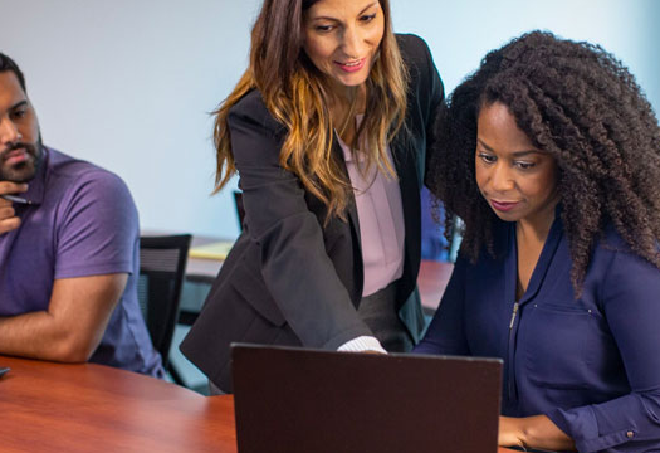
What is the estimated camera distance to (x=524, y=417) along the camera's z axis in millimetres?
1517

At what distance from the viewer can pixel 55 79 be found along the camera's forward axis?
3760 mm

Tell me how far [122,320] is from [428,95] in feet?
3.14

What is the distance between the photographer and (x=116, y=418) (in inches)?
60.5

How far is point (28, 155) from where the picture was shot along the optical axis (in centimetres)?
214

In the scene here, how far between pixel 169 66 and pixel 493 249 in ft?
9.33

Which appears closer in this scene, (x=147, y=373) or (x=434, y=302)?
(x=147, y=373)

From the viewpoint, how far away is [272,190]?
62.7 inches

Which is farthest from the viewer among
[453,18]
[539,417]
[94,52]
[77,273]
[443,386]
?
[453,18]

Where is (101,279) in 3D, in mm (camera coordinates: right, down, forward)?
(-524, 122, 2031)

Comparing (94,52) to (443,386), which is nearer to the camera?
(443,386)

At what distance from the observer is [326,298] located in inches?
57.9

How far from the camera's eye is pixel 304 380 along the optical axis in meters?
1.03

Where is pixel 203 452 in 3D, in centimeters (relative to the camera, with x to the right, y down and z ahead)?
(-20, 35, 137)

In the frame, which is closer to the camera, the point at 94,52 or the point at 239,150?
the point at 239,150

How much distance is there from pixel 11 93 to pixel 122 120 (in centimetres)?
190

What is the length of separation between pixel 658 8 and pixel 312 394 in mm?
5712

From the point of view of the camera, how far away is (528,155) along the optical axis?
147cm

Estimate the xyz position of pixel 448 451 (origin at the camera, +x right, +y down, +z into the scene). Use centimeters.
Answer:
(14, 26, 104)

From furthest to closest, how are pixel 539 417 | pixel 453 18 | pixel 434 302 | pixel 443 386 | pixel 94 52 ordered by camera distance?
1. pixel 453 18
2. pixel 94 52
3. pixel 434 302
4. pixel 539 417
5. pixel 443 386

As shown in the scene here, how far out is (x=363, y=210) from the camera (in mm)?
1758

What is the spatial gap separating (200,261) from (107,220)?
4.22 feet

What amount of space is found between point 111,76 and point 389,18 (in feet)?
8.63
